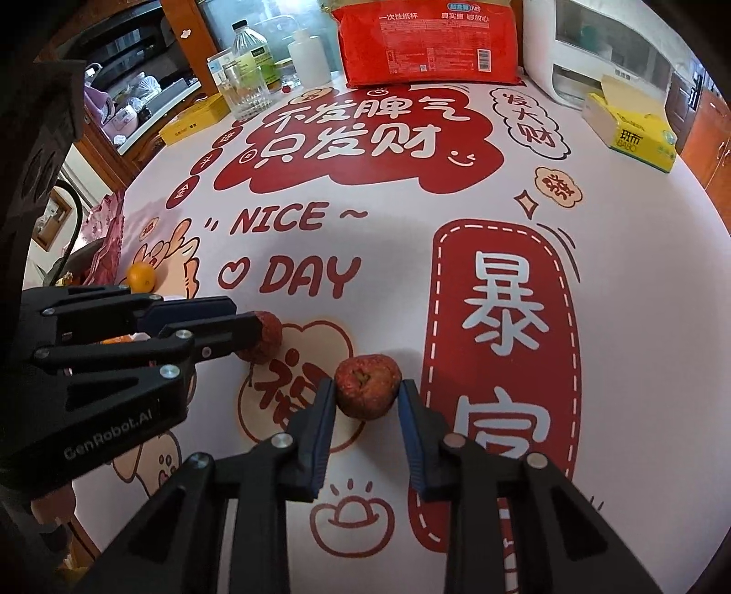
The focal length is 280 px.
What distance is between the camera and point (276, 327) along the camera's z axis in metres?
0.159

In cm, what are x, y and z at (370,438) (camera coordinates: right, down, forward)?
(0.2, 6.4, 13.4)

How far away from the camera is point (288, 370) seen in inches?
6.22

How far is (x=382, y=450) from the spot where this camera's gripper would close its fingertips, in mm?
34

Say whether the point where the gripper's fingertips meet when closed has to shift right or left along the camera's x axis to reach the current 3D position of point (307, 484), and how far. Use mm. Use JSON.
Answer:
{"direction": "left", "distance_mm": 17}

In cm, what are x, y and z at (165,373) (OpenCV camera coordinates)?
(-6.4, 1.9, 7.0)

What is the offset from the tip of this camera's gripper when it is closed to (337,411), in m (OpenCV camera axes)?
(-0.017, 0.016, 0.014)

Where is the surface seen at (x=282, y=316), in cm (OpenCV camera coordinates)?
(-5.4, 0.1, 17.5)

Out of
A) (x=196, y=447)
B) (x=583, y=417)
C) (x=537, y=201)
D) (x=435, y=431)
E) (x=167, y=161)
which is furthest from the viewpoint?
(x=167, y=161)

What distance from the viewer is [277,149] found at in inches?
10.95

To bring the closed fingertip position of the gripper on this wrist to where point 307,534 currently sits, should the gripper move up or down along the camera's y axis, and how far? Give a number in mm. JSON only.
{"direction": "down", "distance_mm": 83}

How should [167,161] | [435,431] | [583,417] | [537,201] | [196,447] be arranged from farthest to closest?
[167,161] > [537,201] > [196,447] > [583,417] > [435,431]

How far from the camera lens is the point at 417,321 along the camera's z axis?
0.516ft

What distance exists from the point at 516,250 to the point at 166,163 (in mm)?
584

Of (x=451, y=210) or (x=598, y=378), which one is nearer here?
(x=598, y=378)

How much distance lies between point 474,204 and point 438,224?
0.038 metres

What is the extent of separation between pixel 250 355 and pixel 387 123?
28.1 cm

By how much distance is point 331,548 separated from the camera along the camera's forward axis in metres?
0.109

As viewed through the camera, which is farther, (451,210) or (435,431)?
(451,210)

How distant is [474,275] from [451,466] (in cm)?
12.3

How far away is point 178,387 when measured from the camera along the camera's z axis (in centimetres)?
7.0

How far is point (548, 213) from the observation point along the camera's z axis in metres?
0.175

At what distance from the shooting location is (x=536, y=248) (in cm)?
16.4

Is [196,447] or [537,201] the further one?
[537,201]

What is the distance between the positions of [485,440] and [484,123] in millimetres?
314

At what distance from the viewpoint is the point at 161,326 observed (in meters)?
0.113

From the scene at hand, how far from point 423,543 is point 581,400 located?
11.6cm
